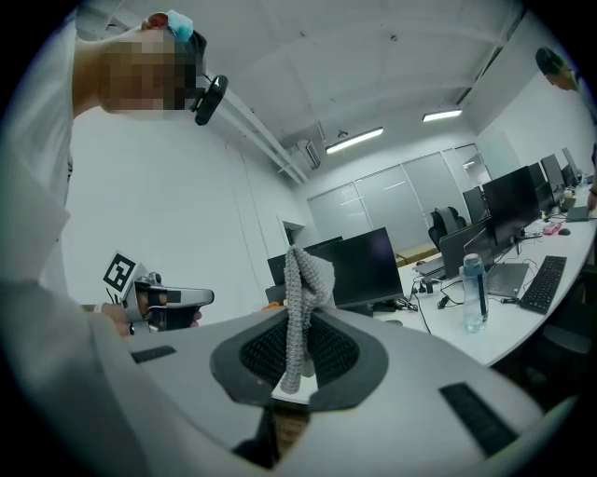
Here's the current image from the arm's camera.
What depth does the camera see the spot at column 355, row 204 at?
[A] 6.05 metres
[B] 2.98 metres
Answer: [B] 2.98 metres
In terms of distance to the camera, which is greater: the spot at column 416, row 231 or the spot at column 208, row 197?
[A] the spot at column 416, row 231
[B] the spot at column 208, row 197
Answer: [A] the spot at column 416, row 231
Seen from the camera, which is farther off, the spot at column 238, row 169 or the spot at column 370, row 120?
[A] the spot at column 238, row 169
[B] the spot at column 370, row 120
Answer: [B] the spot at column 370, row 120
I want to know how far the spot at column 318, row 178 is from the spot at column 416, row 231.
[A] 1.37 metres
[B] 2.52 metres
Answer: [B] 2.52 metres
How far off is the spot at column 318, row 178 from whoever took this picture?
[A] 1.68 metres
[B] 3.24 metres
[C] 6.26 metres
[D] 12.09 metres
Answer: [B] 3.24 metres
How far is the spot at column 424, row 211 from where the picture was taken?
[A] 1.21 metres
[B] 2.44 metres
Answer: [B] 2.44 metres
